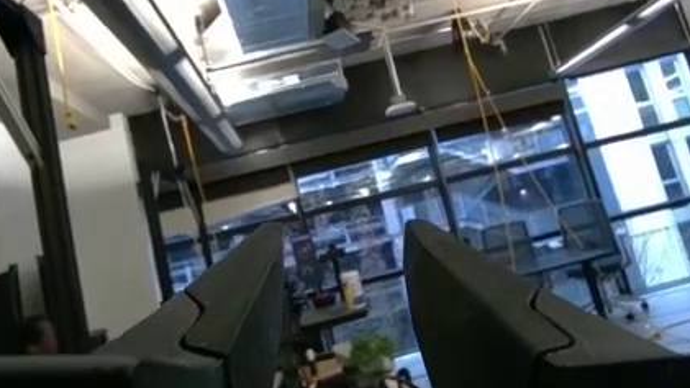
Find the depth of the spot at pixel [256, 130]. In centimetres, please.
approx. 534.0 cm
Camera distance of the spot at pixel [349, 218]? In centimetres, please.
approx. 516.6 cm
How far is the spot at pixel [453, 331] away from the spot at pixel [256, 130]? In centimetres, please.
approx. 537.6 cm
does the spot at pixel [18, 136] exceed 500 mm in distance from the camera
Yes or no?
yes
